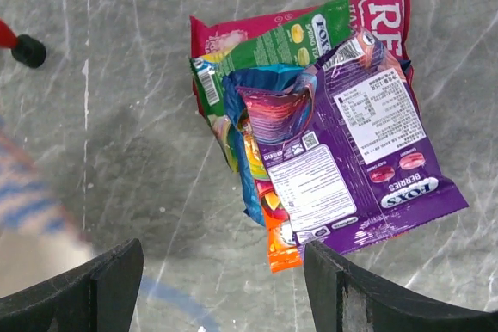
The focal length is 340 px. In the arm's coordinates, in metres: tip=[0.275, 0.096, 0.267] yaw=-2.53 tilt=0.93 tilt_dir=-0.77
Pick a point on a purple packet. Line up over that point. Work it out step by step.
Purple packet: pixel (348, 156)
Spot straight below the gripper: (279, 226)
Offset right in the image ≈ 0.062 m
Offset up in the image ≈ 0.058 m
Image right, in the arm's axes = (cos(yaw), sin(yaw)) = (cos(-2.53), sin(-2.53)) = (-0.819, -0.574)
Image up, in the arm's axes = (-sin(yaw), cos(yaw)) = (0.574, -0.819)
Move = offset right × image right + offset up × image up = 0.062 × (-0.819, -0.574) + 0.058 × (0.574, -0.819) = (-0.017, -0.083) m
Target = tip + move = (0.275, 0.096) + (-0.017, -0.083) = (0.258, 0.013) m
Length of the move = √((-0.017)² + (-0.083)²) = 0.085 m
Lined up to begin with (within 0.02 m)? 0.085 ≥ 0.02, so no
